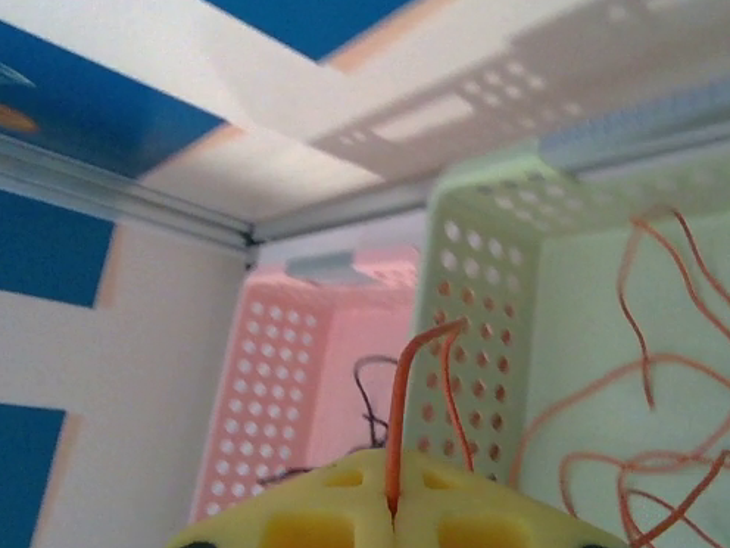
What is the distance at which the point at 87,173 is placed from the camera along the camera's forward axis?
23.90 inches

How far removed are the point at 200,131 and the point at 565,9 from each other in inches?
11.99

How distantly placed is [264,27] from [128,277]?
42.9 centimetres

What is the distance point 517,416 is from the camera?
0.300 meters

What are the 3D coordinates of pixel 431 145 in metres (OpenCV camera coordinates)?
(0.048, -0.091, 0.407)

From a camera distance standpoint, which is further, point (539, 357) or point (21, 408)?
point (21, 408)

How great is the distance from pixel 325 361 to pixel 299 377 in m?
0.025

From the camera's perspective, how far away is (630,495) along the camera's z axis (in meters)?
0.250

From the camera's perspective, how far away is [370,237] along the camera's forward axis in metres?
0.460

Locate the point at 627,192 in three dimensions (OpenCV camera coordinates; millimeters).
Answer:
(116, -36, 250)

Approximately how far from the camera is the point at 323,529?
73 mm

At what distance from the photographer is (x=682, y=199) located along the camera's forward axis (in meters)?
0.247

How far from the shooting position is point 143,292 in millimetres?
664

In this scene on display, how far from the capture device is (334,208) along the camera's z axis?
0.549m

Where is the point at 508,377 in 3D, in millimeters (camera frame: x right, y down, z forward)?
(75, 54, 300)

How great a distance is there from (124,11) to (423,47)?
163mm

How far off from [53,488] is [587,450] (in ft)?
1.813

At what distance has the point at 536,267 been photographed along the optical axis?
31.6 centimetres

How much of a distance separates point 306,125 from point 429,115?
0.315 ft

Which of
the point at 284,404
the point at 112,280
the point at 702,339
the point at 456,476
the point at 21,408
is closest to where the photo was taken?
the point at 456,476

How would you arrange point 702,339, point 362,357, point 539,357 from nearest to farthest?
point 702,339
point 539,357
point 362,357

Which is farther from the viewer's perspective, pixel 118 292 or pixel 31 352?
pixel 118 292

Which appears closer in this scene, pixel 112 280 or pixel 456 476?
pixel 456 476
